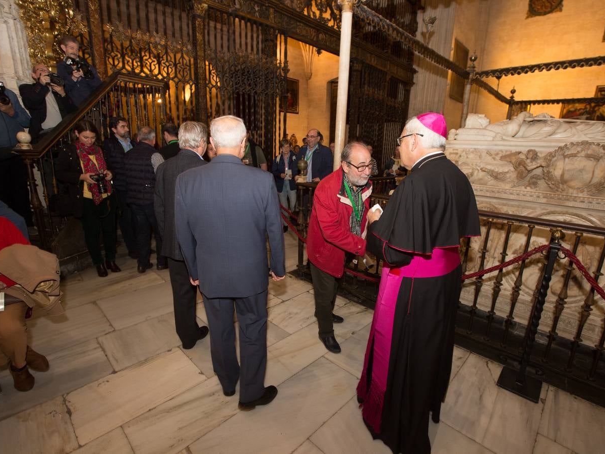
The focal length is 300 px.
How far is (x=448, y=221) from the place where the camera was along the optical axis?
1441 millimetres

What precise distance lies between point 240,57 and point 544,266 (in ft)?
20.2

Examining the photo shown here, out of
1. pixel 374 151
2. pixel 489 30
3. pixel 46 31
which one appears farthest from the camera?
pixel 489 30

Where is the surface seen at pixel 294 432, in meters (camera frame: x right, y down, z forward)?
(-0.05, 1.30, 1.90)

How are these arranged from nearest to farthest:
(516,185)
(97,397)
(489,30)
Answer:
(97,397), (516,185), (489,30)

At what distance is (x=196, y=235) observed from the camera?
1737 mm

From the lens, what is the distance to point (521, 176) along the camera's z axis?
313 centimetres

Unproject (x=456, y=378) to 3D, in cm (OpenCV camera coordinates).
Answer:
(123, 121, 235)

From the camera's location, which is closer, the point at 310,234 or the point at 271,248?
the point at 271,248

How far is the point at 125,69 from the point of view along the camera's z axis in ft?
16.8

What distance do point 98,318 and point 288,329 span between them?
195 centimetres

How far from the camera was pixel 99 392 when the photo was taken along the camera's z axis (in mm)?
2221

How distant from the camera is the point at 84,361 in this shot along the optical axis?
2525mm

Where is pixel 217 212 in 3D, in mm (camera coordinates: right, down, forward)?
(-461, -78, 1642)

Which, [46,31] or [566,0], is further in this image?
[566,0]

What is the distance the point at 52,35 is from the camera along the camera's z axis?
442cm

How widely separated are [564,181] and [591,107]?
34.1ft

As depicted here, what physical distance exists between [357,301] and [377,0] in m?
9.19

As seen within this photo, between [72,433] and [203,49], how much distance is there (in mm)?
5727

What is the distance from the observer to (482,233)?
356cm

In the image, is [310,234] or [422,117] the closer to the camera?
[422,117]

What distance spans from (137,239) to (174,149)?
5.07 ft

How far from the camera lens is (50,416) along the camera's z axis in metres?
2.01
